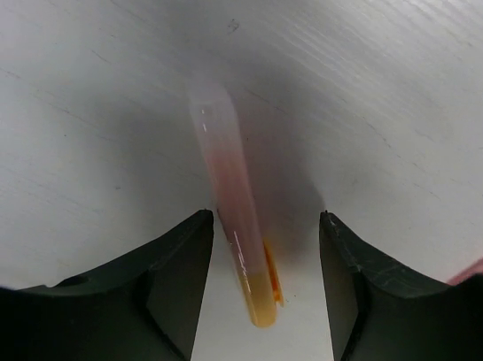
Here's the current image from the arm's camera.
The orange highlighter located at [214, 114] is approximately 1.6 cm in width.
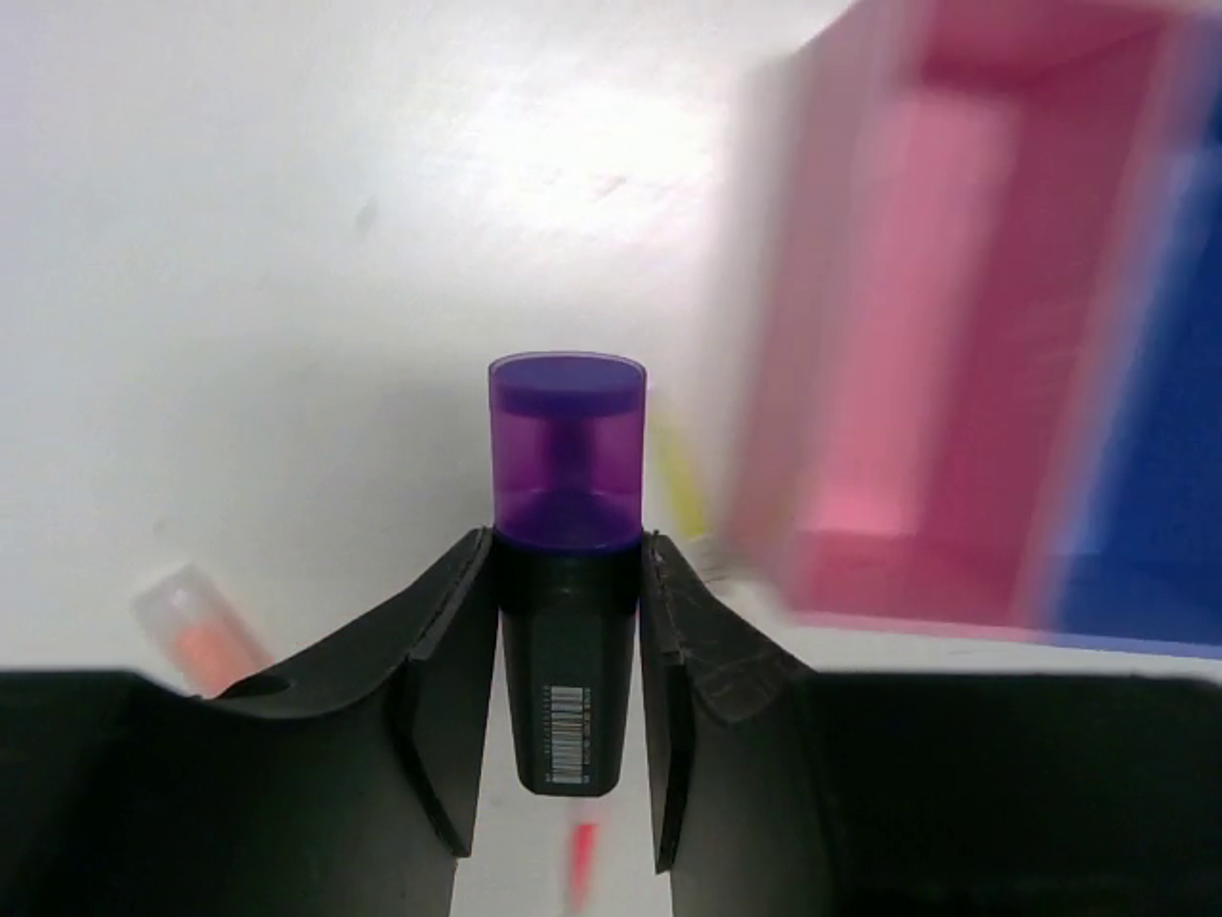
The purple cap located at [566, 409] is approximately 2.5 cm in width.
